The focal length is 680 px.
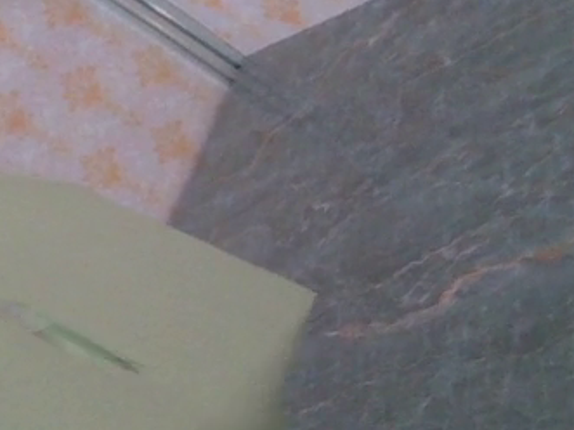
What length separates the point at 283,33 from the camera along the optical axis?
2.492 feet

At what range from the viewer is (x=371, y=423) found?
391 mm

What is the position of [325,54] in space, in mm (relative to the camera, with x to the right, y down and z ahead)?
(35, -154, 668)

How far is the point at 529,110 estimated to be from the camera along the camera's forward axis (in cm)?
41.7

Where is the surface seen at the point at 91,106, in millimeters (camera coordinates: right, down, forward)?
(-227, -125, 768)

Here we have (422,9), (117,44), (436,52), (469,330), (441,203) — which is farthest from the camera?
(117,44)

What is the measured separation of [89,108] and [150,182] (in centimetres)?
11.2

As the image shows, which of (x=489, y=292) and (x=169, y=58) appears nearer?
(x=489, y=292)

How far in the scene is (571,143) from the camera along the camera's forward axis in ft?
1.25

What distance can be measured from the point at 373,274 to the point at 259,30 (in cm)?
41.5

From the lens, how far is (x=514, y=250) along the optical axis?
375 mm

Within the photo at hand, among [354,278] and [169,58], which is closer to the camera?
[354,278]

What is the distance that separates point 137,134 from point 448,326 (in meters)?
0.52

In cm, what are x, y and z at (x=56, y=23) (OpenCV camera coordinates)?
(-26.0, -21.6, 74.6)

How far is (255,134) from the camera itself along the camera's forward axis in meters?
0.71

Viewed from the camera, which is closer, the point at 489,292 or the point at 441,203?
the point at 489,292

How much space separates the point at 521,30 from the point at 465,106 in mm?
58

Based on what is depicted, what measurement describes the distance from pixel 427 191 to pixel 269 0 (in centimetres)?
34.9

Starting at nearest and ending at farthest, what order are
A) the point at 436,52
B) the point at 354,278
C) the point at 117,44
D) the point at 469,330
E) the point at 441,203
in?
the point at 469,330 < the point at 441,203 < the point at 354,278 < the point at 436,52 < the point at 117,44

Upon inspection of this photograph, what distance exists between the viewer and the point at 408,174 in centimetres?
47.8

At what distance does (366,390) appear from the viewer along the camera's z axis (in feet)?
1.34

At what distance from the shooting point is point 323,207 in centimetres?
54.2

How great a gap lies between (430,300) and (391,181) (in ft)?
0.37
